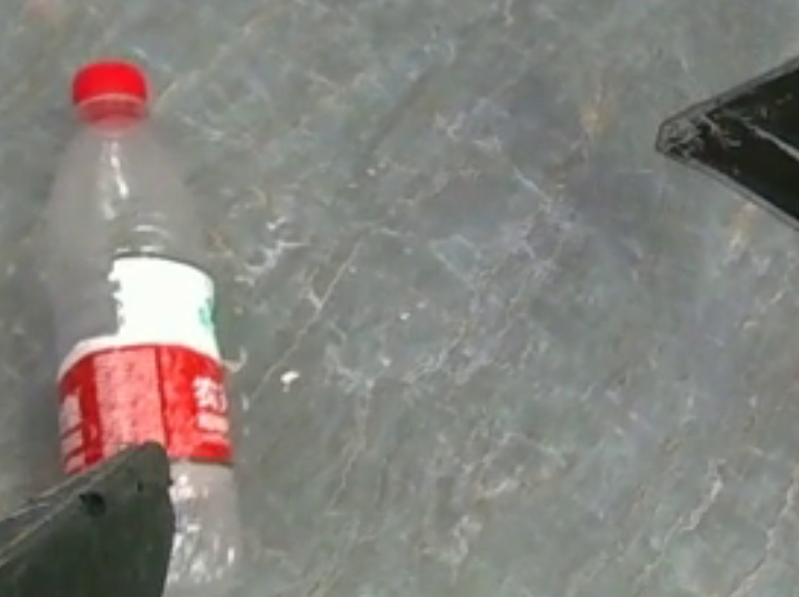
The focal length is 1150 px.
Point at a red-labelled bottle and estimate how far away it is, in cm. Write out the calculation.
Location: (127, 267)
Opposite edges: (55, 332), (212, 315)
Span in pixels = √((212 − 55)² + (332 − 315)²) = 158 px
Real span ≈ 5.9 cm
Depth = focal length × real span ÷ span in pixels = 1150 × 5.9 ÷ 158 = 42.9 cm
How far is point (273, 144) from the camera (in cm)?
55.6
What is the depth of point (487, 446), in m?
0.536
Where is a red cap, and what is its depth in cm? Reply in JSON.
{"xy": [106, 77], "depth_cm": 48.7}
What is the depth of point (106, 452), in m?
0.418
